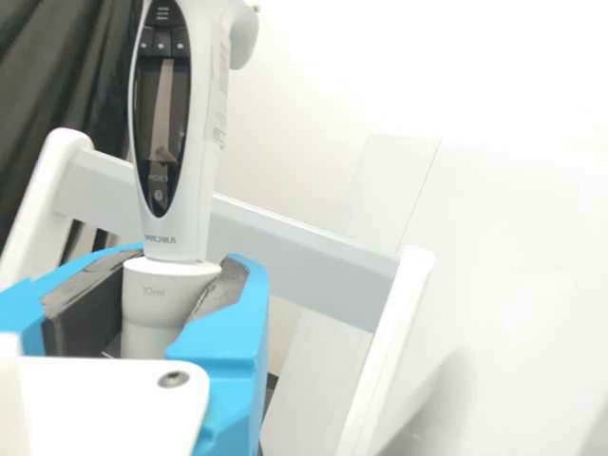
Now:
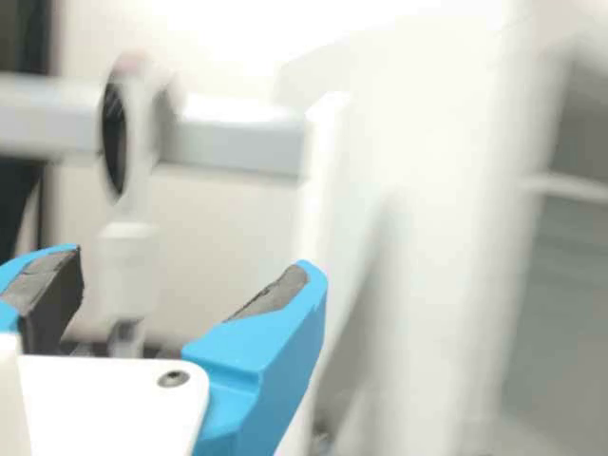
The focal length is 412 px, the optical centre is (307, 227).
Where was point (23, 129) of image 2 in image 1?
[107, 204]
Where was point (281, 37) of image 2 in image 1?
[376, 62]
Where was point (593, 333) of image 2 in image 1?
out of view
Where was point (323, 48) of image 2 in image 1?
[423, 141]
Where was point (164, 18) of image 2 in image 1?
[263, 24]
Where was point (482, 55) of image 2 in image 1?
out of view
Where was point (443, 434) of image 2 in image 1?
out of view
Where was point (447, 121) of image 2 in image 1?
[558, 309]
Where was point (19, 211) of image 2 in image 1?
hidden
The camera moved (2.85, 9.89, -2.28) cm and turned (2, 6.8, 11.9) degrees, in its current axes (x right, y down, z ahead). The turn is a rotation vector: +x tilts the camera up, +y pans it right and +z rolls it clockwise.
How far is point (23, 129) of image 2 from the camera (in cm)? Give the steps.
In image 1: (107, 204)
Lens distortion: small
Corrected for the turn = (107, 204) rotated by (-2, -6.8, -11.9) degrees = (44, 267)
Shift in y = 267 - 129 = 138 px
Pixels from centre = 267 - 227 = 40 px
Depth = (focal length * move down - pixels from centre * move ahead) / shift = (412 * 9.89 - 40 * (-2.28)) / 138 = (4074.68 - (-91.2)) / 138 = 4165.88 / 138 = 30.2 cm
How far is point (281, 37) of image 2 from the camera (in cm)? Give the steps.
In image 1: (376, 62)
Lens distortion: small
Corrected for the turn = (376, 62) rotated by (-2, -6.8, -11.9) degrees = (293, 74)
Shift in y = 74 - 37 = 37 px
Pixels from centre = 74 - 227 = -153 px
Depth = (focal length * move down - pixels from centre * move ahead) / shift = (412 * 9.89 - (-153) * (-2.28)) / 37 = (4074.68 - 348.84) / 37 = 3725.84 / 37 = 100.7 cm
